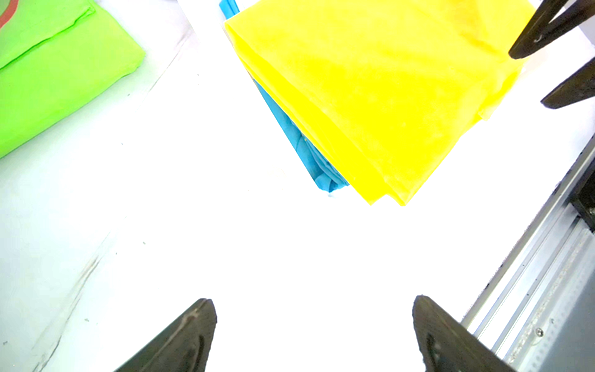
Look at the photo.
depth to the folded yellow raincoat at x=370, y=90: 15.3 centimeters
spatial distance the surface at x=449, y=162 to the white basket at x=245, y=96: 29.7 centimeters
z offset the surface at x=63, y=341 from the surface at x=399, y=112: 2.8 centimeters
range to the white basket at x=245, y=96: 14.6 centimeters
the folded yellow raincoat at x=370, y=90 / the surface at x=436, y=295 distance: 25.3 centimeters
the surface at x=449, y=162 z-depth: 30.3 centimeters
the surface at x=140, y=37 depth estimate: 23.7 centimeters
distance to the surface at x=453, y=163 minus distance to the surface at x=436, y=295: 4.0 centimeters
